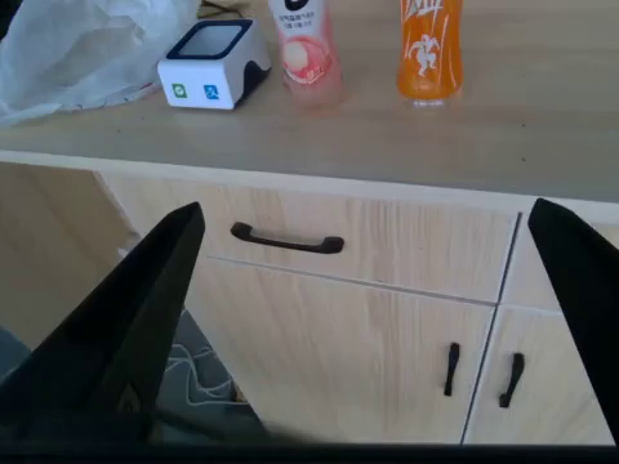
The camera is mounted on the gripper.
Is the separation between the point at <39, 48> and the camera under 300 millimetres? No.
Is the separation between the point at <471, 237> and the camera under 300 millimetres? No.
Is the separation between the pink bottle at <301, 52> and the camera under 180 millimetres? No.
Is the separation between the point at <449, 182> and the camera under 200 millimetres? No.
